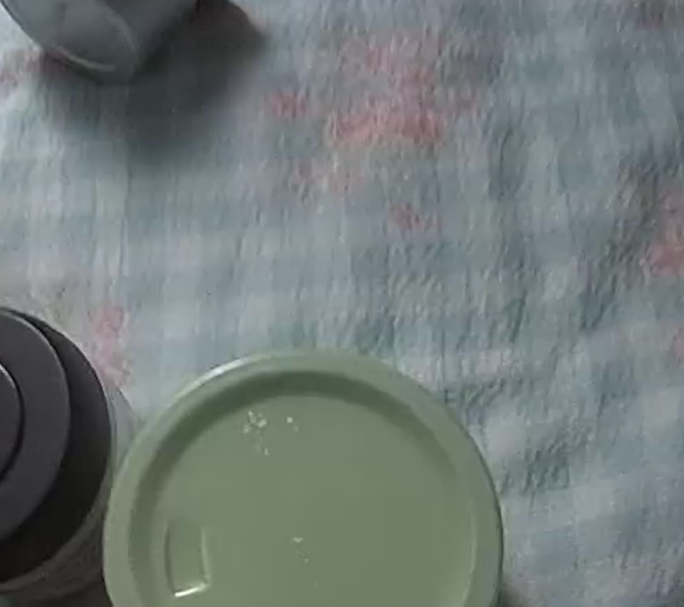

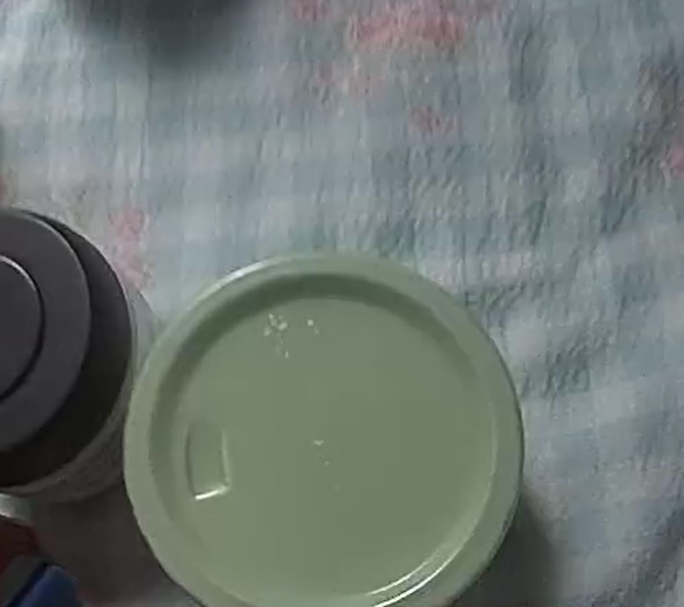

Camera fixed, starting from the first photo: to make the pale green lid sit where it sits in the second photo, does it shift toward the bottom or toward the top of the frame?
toward the top
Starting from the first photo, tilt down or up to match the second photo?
down
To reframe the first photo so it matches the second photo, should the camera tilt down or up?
down
